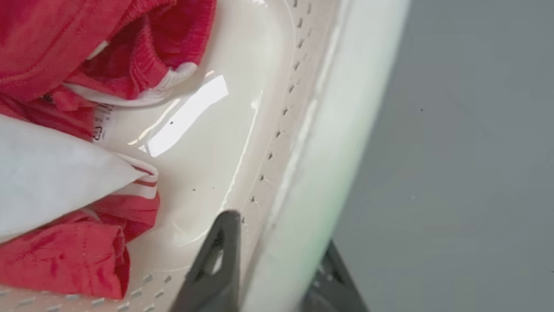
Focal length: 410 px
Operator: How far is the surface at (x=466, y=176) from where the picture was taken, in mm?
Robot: 352 mm
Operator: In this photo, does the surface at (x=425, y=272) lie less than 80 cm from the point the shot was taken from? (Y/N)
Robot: Y
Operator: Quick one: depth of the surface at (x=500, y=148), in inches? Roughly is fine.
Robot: 14 in
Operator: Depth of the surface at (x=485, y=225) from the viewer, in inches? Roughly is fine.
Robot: 14 in
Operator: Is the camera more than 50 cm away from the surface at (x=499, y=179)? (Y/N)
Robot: N
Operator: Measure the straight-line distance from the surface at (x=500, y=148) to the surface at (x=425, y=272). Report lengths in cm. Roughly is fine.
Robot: 12 cm
